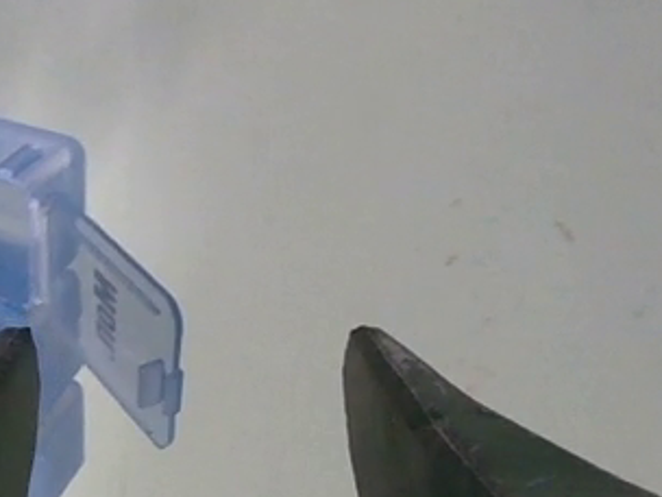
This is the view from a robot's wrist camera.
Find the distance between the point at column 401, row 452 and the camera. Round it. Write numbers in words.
Eleven centimetres

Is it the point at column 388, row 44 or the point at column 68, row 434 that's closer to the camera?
The point at column 68, row 434

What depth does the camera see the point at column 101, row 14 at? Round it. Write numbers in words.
Forty-one centimetres

